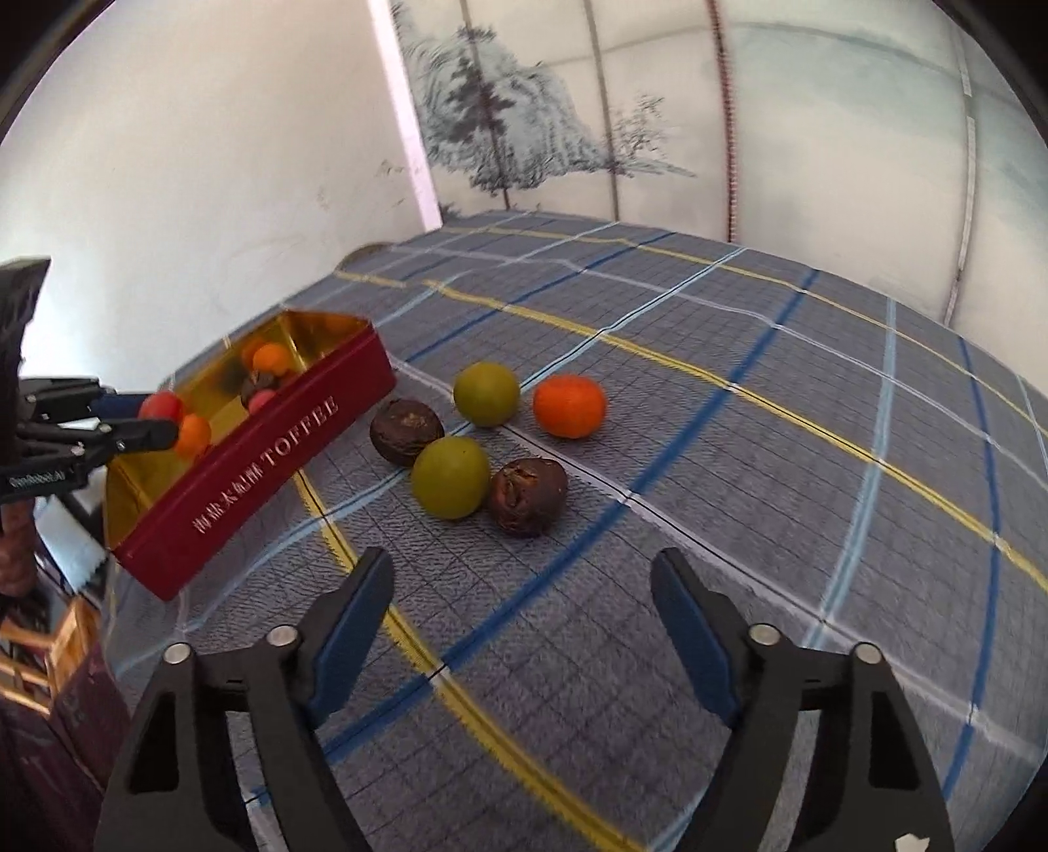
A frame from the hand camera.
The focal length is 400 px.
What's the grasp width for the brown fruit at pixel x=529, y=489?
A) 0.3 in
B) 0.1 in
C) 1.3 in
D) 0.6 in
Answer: C
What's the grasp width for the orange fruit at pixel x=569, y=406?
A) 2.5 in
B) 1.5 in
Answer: B
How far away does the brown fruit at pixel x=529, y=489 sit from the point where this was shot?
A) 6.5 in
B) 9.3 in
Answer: A
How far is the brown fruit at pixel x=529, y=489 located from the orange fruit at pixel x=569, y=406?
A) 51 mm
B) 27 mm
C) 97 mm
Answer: A
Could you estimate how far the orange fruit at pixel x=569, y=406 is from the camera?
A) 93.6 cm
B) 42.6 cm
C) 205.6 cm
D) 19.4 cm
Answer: D
